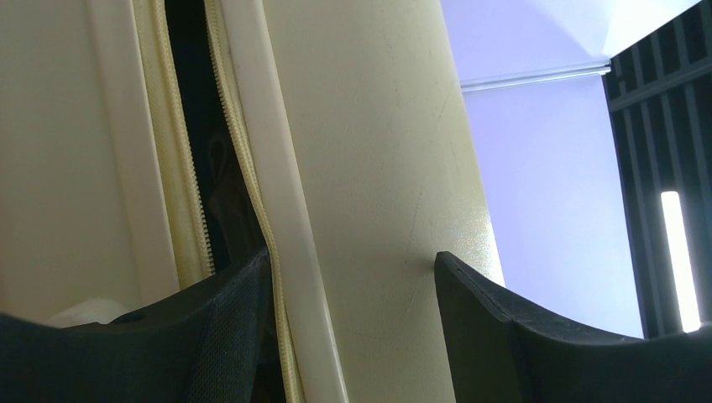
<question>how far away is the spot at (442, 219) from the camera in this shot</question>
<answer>From the lens, the spot at (442, 219) is about 139 millimetres away.</answer>
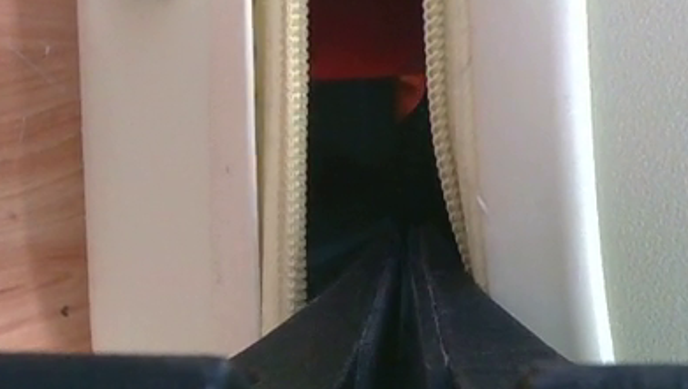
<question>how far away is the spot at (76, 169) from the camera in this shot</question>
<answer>From the lens, the spot at (76, 169) is about 221 millimetres away.</answer>
